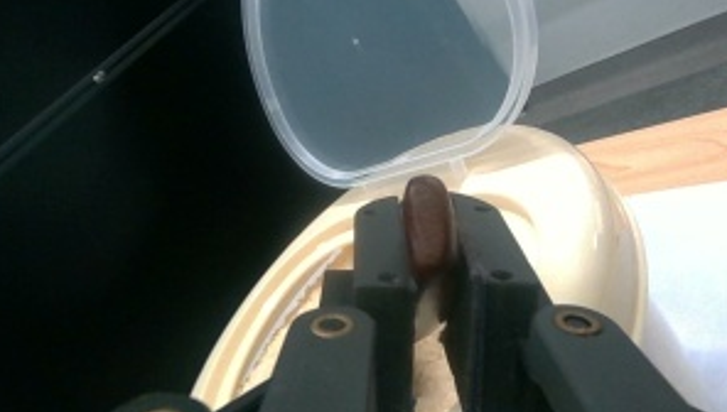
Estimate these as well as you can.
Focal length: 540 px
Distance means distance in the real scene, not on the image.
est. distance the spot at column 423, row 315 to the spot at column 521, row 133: 5.3 inches
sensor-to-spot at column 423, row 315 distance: 3.6 inches
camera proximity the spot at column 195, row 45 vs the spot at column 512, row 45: the spot at column 512, row 45
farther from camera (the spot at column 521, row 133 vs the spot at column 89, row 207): the spot at column 89, row 207
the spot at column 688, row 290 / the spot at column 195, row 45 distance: 49.1 inches
